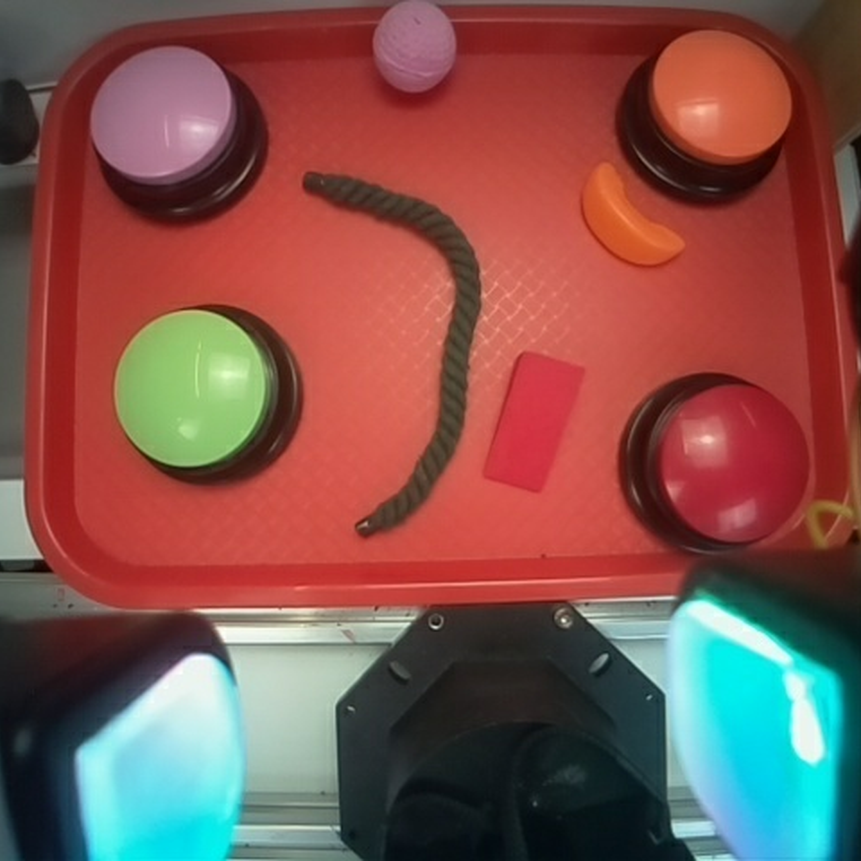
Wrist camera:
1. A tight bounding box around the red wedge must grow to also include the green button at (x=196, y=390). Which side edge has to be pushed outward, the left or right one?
Left
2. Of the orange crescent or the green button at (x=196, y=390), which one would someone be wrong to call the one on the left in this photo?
The orange crescent
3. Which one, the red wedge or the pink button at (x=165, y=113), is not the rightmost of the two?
The pink button
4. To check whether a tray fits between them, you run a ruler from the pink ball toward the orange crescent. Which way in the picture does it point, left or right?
Right
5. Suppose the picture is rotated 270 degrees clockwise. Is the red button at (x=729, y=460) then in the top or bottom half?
Top
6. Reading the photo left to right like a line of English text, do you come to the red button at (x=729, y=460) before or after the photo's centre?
After
